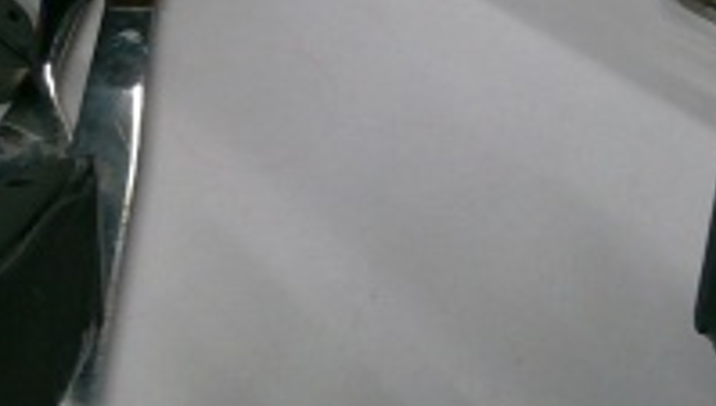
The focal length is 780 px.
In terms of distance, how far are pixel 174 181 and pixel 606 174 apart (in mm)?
92

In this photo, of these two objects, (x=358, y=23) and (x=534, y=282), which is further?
(x=358, y=23)

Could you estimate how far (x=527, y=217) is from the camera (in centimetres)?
16.0

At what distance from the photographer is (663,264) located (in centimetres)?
15.3

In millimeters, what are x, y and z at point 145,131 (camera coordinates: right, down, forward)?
(-49, -17, 177)

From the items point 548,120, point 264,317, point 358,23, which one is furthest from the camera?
point 358,23

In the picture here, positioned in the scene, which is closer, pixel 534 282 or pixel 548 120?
pixel 534 282

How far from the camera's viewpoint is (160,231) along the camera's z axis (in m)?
0.161

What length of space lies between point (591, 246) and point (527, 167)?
0.022m

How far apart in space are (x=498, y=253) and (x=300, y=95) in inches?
2.36

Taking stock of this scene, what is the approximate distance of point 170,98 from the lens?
183mm

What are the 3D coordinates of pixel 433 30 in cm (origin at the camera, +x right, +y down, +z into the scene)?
(1.9, -4.3, 19.3)

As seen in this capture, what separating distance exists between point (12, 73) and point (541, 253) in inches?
4.80

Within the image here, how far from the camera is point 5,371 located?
2.75 inches

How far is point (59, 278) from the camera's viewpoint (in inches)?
3.16

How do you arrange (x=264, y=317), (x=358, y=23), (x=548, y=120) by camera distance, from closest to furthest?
(x=264, y=317) → (x=548, y=120) → (x=358, y=23)

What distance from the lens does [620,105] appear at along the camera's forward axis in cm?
17.7

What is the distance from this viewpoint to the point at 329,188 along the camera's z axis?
0.545ft

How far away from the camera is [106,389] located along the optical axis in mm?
141

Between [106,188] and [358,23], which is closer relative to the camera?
[106,188]

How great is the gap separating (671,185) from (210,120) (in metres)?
0.101

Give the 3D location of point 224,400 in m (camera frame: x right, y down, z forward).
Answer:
(-0.024, 0.035, 0.140)
